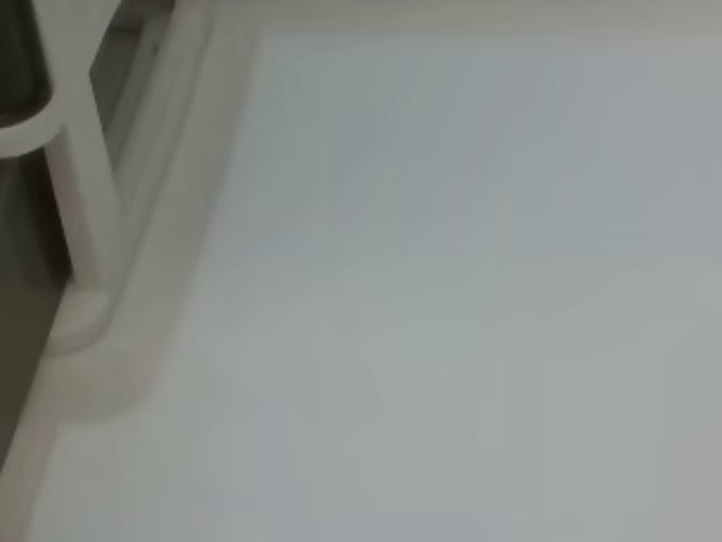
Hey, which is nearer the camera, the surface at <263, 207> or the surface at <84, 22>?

surface at <84, 22>

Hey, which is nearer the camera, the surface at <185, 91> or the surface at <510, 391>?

surface at <510, 391>

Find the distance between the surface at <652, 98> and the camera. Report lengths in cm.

62.3

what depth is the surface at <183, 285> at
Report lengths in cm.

55.1

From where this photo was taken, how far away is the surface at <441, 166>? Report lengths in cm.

59.6

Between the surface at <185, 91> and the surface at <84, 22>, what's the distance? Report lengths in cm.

16.3

